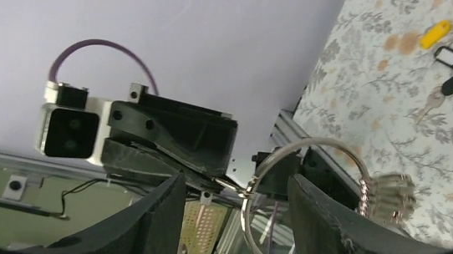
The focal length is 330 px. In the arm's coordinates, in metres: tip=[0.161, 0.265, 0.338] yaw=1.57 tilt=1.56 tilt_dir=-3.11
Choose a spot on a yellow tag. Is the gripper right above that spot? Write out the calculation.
Yellow tag: at (436, 33)
Going straight down, the gripper lands: right of the picture
Offset right in the picture ≈ -0.017 m
Offset up in the picture ≈ 0.321 m
Picture right, in the arm's axes = (cos(yaw), sin(yaw)) = (cos(1.57), sin(1.57)) = (0.001, 1.000)
Picture up, in the arm's axes = (-sin(yaw), cos(yaw)) = (-1.000, 0.001)
Move = offset right × picture right + offset up × picture up = -0.017 × (0.001, 1.000) + 0.321 × (-1.000, 0.001) = (-0.321, -0.017) m
New position = tip + move = (0.161, 0.265) + (-0.321, -0.017) = (-0.160, 0.248) m
Distance to move = √((-0.321)² + (-0.017)²) = 0.321 m
Lined up (within 0.02 m)? 0.321 ≥ 0.02, so no
